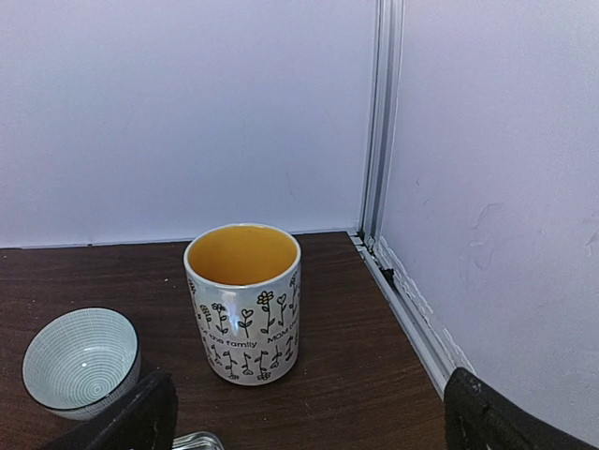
Ignore everything else; how wide is the flower-printed mug? Measure in centimetres. Roughly is fine. Tell me briefly.
Answer: The flower-printed mug: about 8 cm.
what is distance of the flower-printed mug to the camera
Measure in centimetres. Roughly is fine. Tell me briefly.
Answer: Somewhere near 27 cm.
